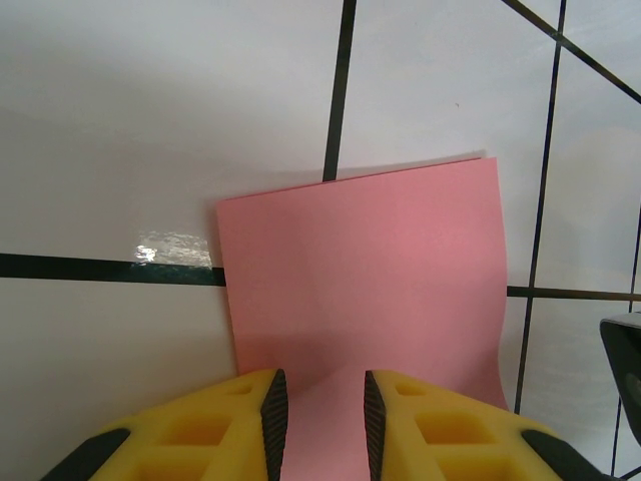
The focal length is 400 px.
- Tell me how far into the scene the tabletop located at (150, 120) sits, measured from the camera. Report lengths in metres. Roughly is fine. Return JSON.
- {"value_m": 0.08}
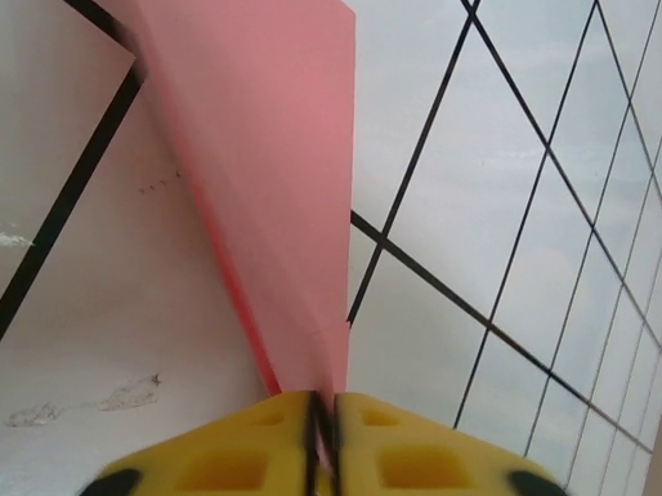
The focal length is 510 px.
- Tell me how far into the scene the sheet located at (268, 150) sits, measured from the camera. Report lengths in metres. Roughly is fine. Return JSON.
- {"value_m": 0.14}
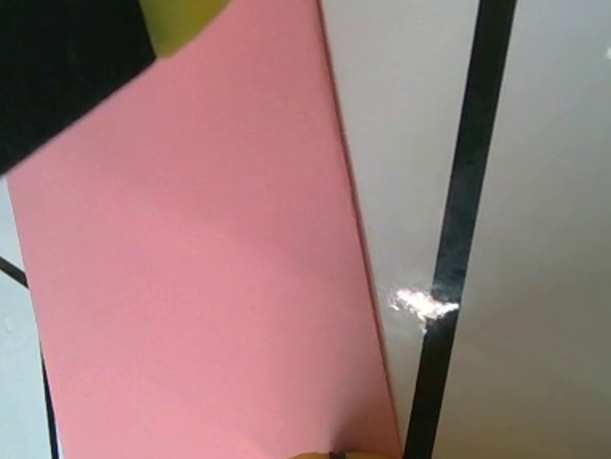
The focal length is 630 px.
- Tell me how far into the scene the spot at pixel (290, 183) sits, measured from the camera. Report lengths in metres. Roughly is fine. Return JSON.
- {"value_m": 0.09}
